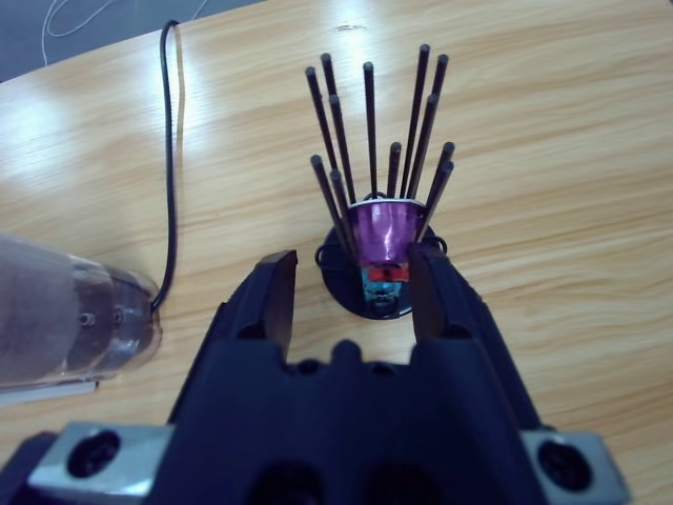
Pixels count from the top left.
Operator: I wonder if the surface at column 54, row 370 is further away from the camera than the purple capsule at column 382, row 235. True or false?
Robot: True
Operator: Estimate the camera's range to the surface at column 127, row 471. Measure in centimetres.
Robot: 4.5 centimetres
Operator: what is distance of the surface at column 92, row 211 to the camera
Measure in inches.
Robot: 13.3 inches
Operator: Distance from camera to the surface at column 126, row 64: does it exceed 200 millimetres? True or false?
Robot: True
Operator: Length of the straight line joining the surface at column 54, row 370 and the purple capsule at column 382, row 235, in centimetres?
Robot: 24.3 centimetres
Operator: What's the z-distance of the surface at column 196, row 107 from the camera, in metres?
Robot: 0.355 metres
